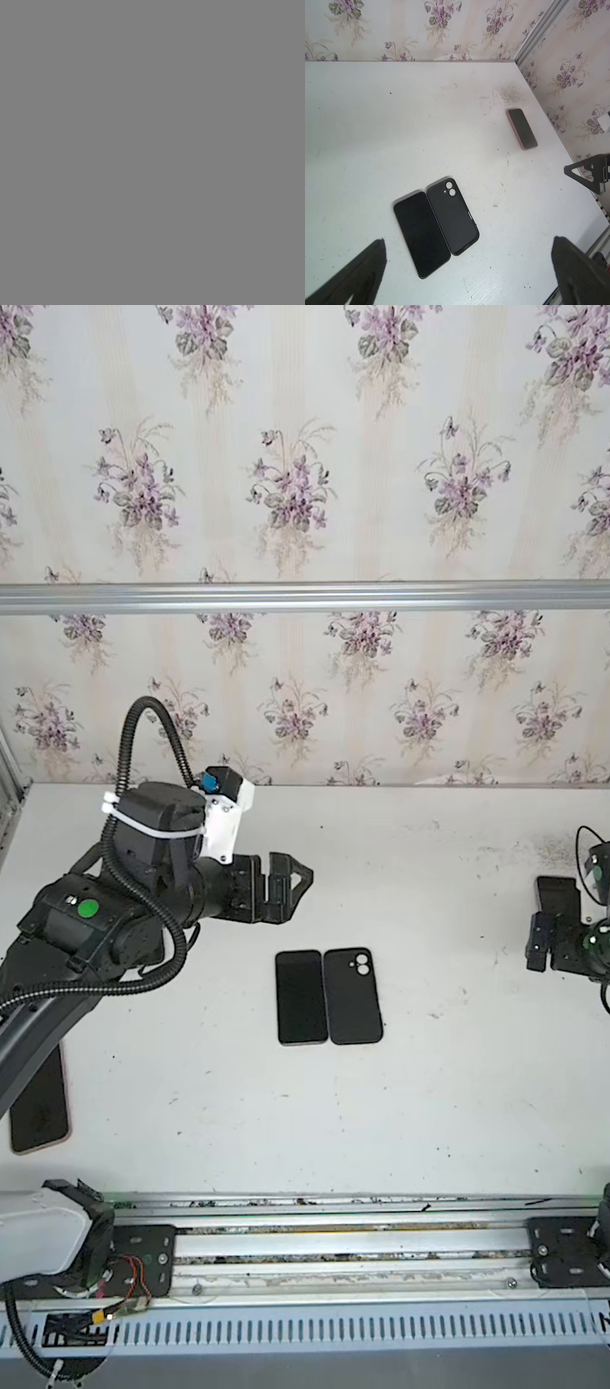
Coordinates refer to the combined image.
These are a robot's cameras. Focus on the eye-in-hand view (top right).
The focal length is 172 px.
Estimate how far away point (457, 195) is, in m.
0.419
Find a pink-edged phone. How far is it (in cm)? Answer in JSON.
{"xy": [521, 129], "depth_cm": 60.1}
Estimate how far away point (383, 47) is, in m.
0.492
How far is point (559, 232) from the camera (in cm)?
50.6
